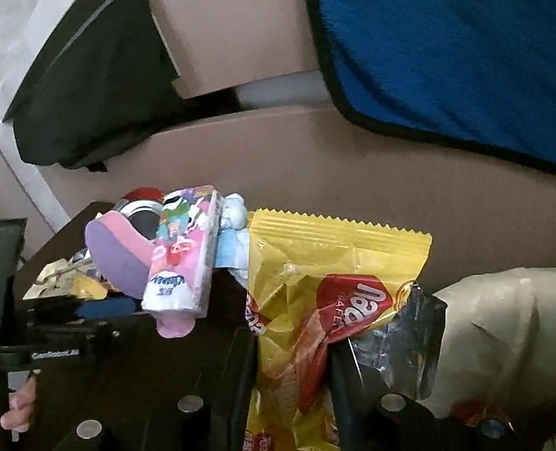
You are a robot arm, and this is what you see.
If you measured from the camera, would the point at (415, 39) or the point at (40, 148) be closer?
point at (415, 39)
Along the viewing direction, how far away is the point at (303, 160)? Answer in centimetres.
27.3
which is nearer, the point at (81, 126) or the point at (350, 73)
point at (350, 73)
